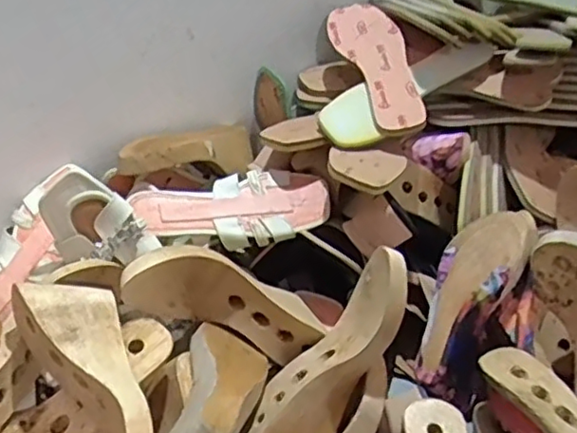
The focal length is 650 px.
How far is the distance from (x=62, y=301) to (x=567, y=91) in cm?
65.6

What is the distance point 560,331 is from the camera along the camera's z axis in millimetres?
733

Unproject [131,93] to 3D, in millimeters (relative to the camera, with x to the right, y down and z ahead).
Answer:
(-183, -143, 760)

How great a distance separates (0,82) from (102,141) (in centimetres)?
13.3

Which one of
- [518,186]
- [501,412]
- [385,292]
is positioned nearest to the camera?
[385,292]

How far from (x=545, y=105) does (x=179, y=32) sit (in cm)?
45.5

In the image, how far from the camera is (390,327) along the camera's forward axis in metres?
0.592

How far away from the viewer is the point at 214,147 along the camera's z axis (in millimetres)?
784

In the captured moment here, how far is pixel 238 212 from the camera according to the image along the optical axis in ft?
2.420

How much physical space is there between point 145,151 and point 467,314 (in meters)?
0.391

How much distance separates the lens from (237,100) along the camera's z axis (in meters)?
0.858

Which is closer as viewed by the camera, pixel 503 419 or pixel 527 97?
pixel 503 419

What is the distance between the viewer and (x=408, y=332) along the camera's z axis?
2.491 feet

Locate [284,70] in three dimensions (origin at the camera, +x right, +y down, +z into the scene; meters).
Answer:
(-0.006, -0.199, 0.897)

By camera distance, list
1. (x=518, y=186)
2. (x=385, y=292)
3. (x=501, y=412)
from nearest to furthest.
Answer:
(x=385, y=292)
(x=501, y=412)
(x=518, y=186)

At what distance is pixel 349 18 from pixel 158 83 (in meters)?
0.263

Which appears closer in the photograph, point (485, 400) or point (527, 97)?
point (485, 400)

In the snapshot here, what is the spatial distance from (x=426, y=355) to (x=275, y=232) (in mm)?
209

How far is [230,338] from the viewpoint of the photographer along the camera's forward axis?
2.185ft

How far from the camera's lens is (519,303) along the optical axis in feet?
2.292

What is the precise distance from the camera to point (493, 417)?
665 millimetres

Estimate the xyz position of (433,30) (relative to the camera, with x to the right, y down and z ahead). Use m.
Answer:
(0.169, -0.217, 0.774)

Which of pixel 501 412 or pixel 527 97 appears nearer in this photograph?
pixel 501 412
